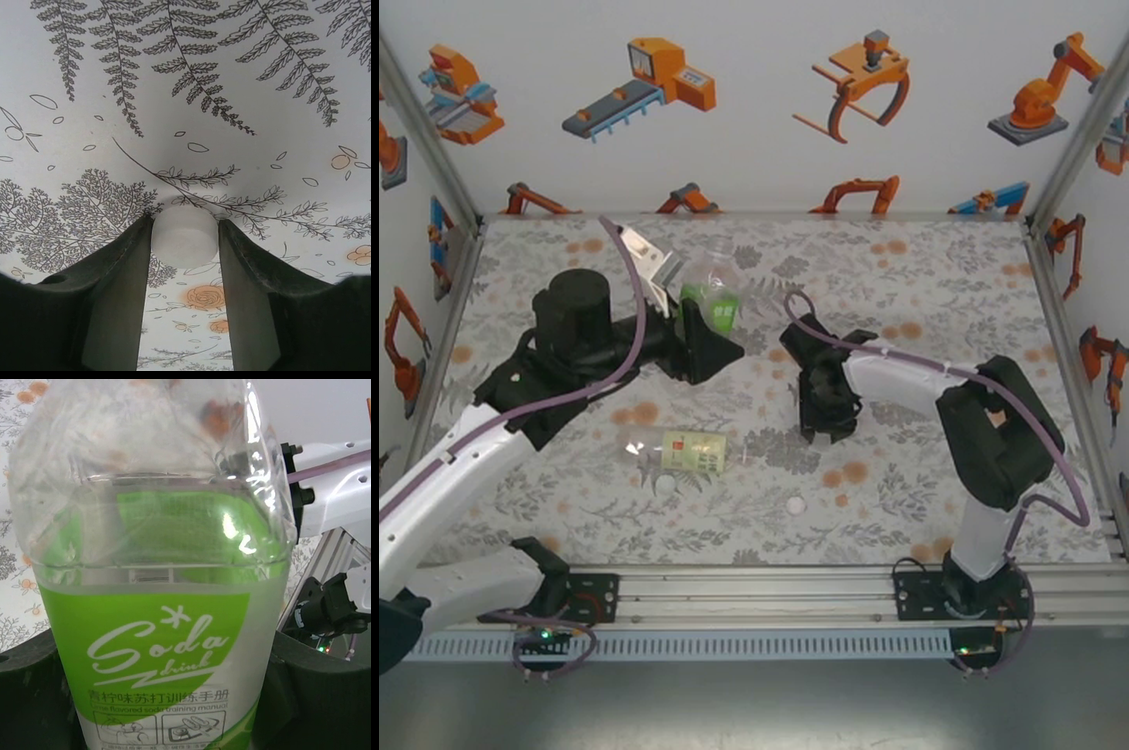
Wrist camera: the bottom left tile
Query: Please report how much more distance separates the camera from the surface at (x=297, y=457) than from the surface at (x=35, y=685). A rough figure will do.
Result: About 18cm
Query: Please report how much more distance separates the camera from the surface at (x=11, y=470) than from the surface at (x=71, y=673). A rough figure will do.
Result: About 38cm
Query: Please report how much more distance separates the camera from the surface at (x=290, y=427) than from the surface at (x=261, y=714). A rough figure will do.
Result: About 61cm
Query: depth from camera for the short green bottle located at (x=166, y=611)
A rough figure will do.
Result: About 6cm
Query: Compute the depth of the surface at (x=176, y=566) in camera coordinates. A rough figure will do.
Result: About 6cm
